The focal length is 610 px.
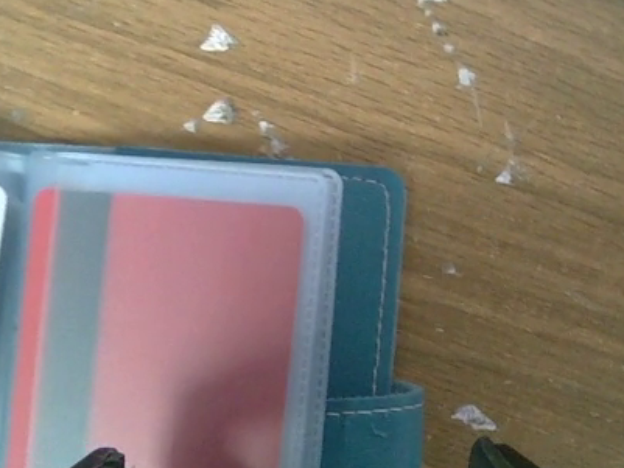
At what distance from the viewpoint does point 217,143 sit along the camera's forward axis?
0.13 metres

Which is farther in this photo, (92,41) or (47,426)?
(92,41)

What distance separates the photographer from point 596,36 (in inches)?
4.87

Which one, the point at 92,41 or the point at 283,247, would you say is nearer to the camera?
the point at 283,247

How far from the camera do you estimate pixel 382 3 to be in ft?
0.42

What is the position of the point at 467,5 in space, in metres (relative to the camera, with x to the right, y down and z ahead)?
(0.031, -0.046, 0.126)

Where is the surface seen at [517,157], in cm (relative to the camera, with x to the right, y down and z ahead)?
(4.1, -1.5, 12.3)

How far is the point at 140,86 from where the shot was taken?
12.8 centimetres

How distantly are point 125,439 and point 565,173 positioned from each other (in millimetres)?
98

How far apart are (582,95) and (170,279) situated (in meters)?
0.09

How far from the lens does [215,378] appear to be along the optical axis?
0.10 m

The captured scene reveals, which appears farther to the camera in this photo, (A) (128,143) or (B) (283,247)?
(A) (128,143)

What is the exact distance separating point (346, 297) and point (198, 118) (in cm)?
4.8

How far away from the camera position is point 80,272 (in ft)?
0.36

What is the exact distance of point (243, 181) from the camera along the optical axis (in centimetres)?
10.8

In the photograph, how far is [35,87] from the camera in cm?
13.0

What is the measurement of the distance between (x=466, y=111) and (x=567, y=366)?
0.178 feet

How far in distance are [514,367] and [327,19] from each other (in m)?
0.08

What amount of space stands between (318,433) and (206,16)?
8.7cm

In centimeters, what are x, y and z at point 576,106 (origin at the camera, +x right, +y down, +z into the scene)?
(5.2, -2.5, 12.3)

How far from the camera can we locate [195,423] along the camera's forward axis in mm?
105
